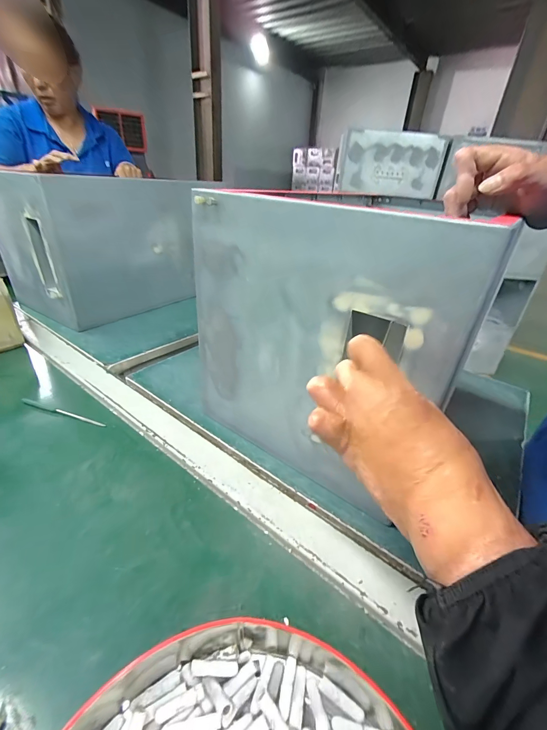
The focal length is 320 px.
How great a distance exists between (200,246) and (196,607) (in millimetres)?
368

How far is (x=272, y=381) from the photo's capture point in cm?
38.6

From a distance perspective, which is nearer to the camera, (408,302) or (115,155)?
(408,302)

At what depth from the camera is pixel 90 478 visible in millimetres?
394

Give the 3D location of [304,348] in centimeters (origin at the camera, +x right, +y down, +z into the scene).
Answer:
(3.3, -1.7, 34.1)

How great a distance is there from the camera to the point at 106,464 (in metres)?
0.41

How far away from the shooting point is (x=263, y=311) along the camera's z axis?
349mm

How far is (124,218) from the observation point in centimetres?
72.1

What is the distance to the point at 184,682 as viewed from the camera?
23.7 cm

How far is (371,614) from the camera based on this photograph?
28.8 cm

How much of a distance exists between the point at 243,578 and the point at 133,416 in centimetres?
28.6

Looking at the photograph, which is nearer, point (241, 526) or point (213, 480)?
point (241, 526)

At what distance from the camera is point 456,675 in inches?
5.70

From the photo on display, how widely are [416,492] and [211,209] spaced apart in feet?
1.05

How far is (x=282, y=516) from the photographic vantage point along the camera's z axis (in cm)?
35.6

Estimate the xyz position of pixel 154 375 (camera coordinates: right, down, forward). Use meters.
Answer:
(-0.216, 0.020, 0.580)

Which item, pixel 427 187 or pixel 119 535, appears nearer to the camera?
pixel 119 535

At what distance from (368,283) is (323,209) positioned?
0.07 meters

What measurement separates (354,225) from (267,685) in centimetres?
36.0

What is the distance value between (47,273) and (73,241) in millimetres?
96

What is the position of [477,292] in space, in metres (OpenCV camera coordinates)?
(0.145, -0.052, 0.227)

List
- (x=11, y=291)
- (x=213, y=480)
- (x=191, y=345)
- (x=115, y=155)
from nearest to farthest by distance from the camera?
1. (x=213, y=480)
2. (x=191, y=345)
3. (x=11, y=291)
4. (x=115, y=155)

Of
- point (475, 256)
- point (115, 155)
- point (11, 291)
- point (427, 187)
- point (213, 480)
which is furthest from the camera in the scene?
point (427, 187)
